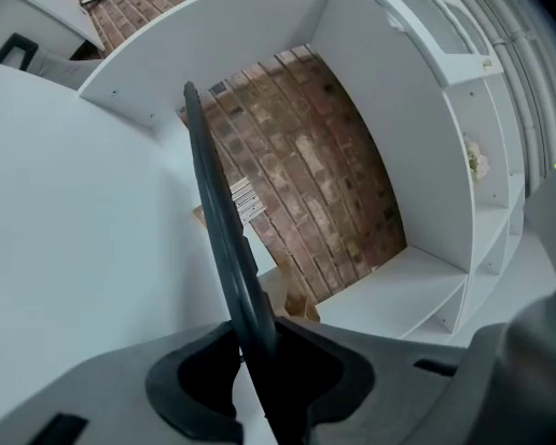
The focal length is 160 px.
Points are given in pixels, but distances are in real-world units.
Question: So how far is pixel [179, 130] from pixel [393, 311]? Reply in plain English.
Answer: About 695 mm apart.

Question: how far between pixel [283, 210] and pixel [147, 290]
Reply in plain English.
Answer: approx 413 mm

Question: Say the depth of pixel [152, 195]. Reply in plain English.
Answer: I'd say 227 mm.

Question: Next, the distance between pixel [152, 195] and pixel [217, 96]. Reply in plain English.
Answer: Just about 381 mm.

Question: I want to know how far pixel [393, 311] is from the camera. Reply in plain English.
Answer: Around 332 mm.

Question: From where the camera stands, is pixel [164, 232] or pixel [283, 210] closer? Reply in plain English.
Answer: Pixel [164, 232], it seems.

